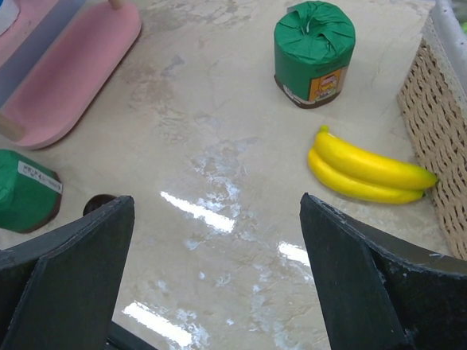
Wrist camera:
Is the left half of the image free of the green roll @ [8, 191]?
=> no
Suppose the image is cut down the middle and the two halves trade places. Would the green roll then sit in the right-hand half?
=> yes
